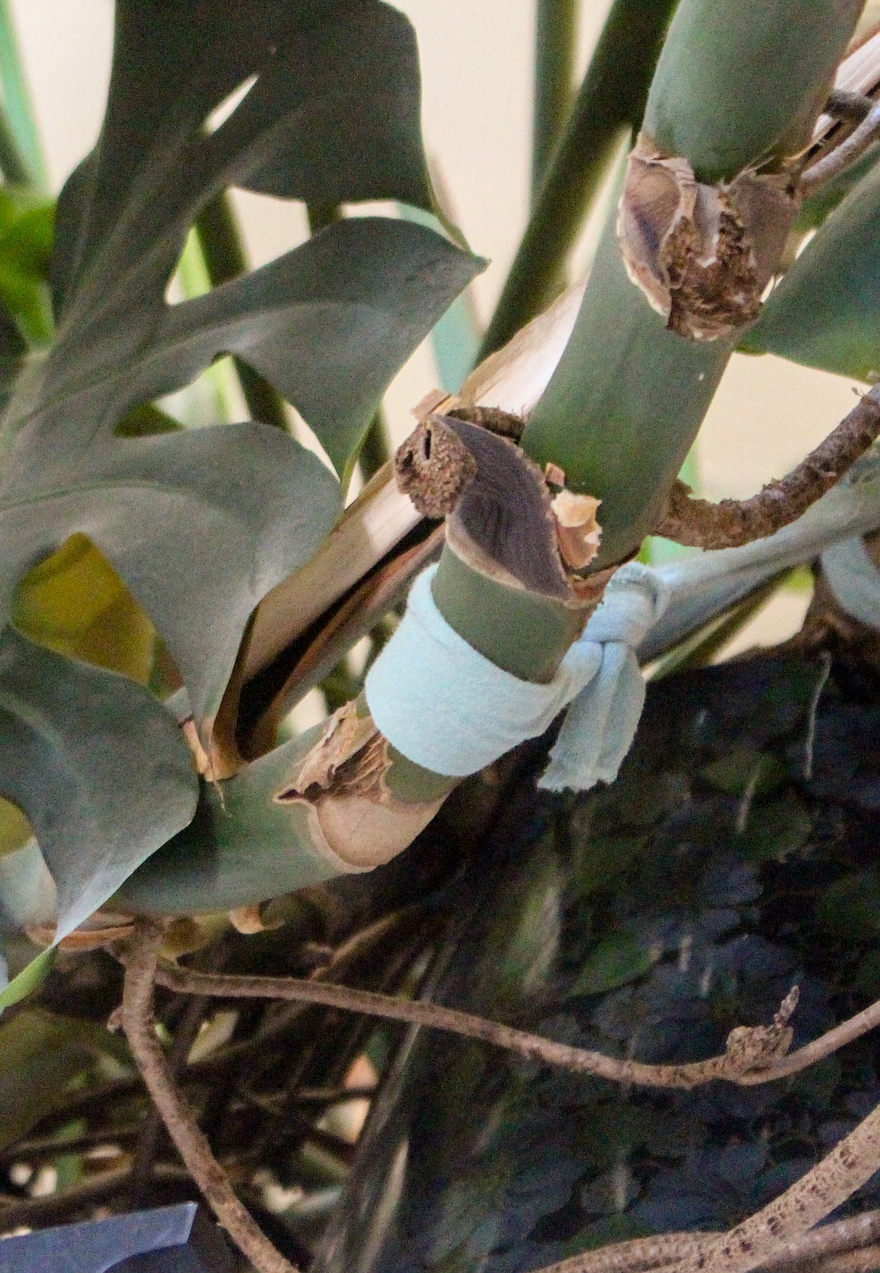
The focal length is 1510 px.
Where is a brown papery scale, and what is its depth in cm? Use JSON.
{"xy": [702, 240], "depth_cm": 39.8}
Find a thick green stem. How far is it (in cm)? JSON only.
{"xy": [623, 404], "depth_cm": 42.6}
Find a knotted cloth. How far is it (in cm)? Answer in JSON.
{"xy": [507, 707], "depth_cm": 46.5}
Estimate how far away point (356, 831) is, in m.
0.531
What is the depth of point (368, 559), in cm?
59.5
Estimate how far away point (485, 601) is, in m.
0.449
